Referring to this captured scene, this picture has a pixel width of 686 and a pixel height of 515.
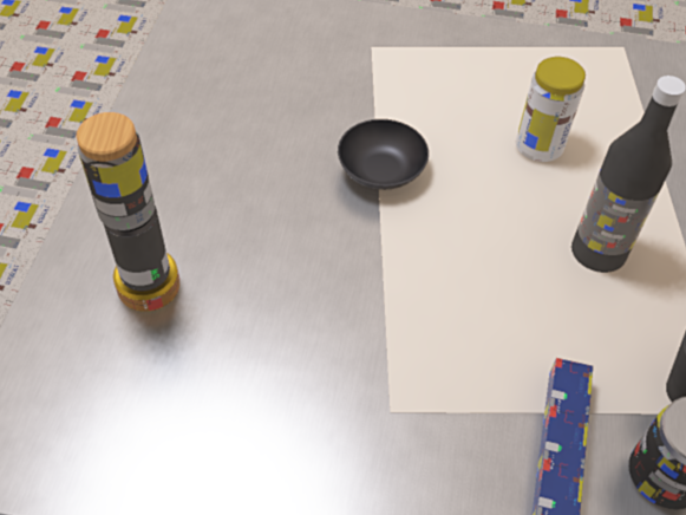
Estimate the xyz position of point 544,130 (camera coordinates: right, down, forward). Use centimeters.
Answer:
(28.7, -18.1, 125.3)

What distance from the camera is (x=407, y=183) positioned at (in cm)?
124.2

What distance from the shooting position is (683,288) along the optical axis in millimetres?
1180

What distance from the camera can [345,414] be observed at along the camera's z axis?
1.057 metres

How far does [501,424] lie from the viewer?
105.5 cm

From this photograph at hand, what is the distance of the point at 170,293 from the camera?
1.130m

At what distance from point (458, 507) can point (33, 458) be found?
49.8 cm

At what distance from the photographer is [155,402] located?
1.058m

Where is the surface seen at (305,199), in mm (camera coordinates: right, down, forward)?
(-55, -85, 1259)

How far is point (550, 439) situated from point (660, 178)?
0.334 m

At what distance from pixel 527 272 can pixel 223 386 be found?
1.432 ft

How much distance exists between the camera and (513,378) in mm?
1091

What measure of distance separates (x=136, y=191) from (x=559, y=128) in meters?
0.615

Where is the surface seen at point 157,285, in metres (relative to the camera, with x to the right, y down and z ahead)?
(-0.239, 0.036, 1.111)

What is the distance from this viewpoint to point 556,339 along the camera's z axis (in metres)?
1.127

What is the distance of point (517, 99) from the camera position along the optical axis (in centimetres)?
138.9
